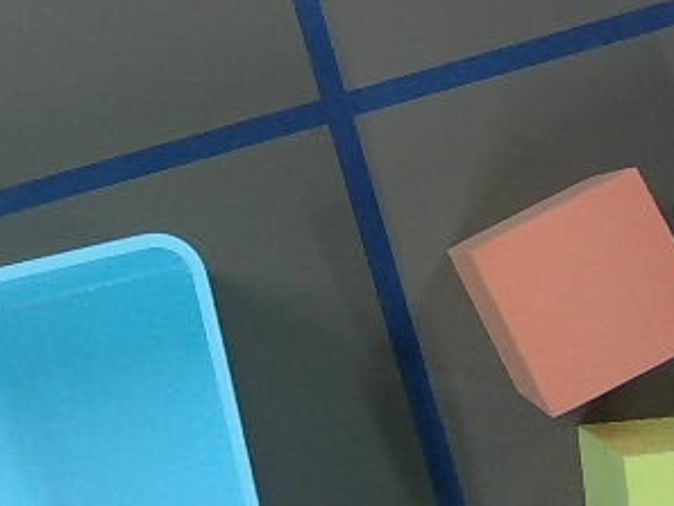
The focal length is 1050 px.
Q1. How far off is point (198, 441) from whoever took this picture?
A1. It's 403 mm away.

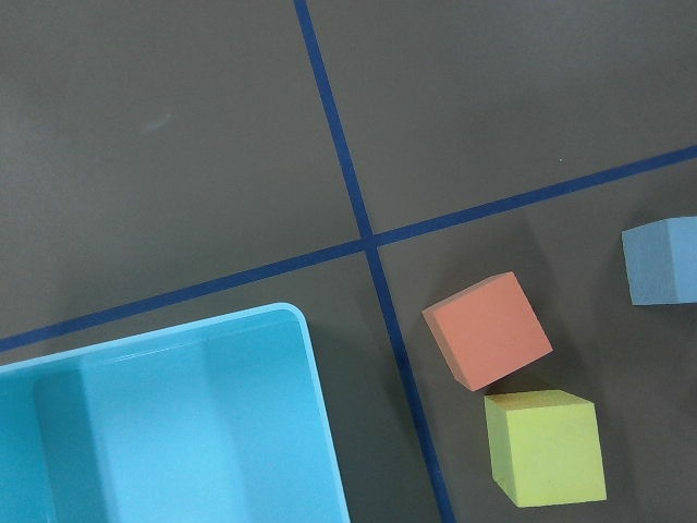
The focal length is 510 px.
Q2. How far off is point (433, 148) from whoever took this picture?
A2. It's 413 mm away.

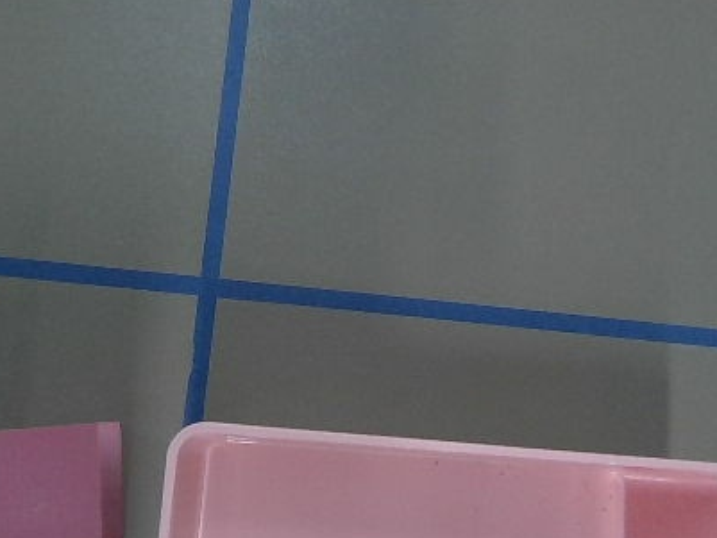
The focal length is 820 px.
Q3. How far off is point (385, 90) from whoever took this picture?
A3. It's 462 mm away.

